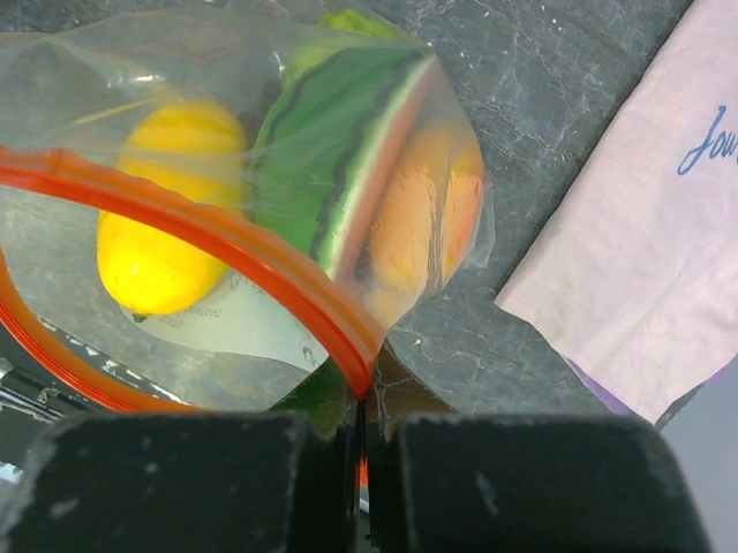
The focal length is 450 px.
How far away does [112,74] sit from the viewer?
286 millimetres

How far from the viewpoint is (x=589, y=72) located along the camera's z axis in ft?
1.160

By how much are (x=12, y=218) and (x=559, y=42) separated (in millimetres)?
411

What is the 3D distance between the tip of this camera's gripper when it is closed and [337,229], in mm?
58

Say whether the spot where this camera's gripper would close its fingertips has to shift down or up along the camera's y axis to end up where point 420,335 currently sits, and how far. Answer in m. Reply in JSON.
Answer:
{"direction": "down", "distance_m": 0.033}

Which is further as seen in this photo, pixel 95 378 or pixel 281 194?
pixel 281 194

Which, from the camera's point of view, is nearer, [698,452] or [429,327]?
[429,327]

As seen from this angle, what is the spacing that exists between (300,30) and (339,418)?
0.953 feet

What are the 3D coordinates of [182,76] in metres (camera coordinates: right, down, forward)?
(-0.121, -0.132, 0.291)

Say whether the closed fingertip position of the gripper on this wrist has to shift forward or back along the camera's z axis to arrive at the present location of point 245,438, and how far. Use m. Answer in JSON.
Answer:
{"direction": "back", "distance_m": 0.116}

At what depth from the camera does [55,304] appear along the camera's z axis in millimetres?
317

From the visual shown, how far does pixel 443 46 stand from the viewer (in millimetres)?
324

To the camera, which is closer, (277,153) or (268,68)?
(277,153)

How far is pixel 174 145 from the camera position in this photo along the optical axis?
0.682ft

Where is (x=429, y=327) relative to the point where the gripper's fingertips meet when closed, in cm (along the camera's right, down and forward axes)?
(5.4, 2.6, 23.8)

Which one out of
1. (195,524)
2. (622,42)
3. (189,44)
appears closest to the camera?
(195,524)

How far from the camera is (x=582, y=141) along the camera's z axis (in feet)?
1.212

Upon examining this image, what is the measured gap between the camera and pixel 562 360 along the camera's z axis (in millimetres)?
429

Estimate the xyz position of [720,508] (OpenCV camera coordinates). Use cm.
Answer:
(34.3, 22.5, 43.6)

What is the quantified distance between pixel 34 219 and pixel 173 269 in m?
0.185

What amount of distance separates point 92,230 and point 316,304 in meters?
0.274

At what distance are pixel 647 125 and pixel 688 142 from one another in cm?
3.7

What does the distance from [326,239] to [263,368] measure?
0.206m

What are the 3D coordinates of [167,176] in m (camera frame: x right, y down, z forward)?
(-0.088, -0.044, 0.196)

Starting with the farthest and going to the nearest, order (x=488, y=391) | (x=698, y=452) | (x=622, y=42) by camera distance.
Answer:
1. (x=698, y=452)
2. (x=488, y=391)
3. (x=622, y=42)

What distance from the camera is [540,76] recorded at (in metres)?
0.346

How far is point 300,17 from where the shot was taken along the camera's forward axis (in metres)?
0.298
